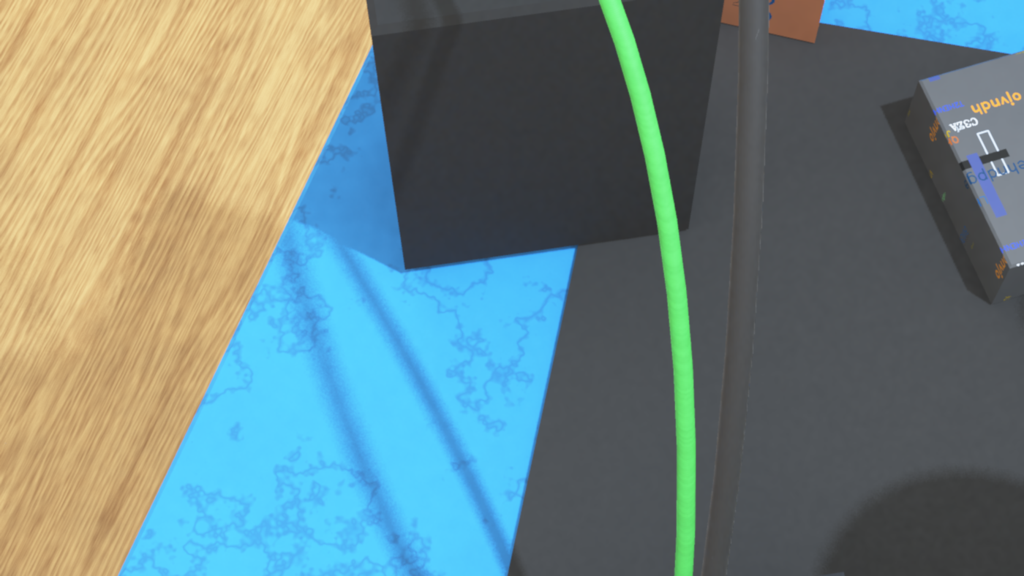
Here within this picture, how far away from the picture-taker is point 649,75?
0.550 meters

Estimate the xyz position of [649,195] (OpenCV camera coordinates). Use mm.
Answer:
(45, -30, 618)

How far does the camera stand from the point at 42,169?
1567 mm

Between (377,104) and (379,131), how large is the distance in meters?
0.011

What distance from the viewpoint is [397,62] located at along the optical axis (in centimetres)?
52.4

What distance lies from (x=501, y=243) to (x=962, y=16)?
0.193m

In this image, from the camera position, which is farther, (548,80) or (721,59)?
(721,59)

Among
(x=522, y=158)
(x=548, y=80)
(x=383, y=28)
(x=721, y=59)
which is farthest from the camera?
(x=721, y=59)

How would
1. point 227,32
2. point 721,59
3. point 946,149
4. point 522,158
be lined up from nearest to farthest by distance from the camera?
point 522,158 < point 946,149 < point 721,59 < point 227,32

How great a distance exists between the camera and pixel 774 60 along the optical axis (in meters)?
0.675

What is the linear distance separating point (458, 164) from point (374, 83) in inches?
4.22

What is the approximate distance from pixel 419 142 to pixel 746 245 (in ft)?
0.699

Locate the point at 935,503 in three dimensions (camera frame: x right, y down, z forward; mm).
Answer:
(134, 68, 603)

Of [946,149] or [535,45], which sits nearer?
[535,45]

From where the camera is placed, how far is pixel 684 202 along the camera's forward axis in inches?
24.66

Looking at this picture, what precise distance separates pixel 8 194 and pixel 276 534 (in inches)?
40.28

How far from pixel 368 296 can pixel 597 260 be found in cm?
7.8

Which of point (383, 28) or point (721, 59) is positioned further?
point (721, 59)

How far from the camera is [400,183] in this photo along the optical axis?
1.920 feet

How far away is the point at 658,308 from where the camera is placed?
0.634m

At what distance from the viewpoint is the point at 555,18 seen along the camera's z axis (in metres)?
0.516

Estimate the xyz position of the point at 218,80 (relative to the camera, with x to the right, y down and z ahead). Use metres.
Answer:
(-0.248, -0.176, 1.602)

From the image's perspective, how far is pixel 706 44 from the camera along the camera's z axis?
540mm
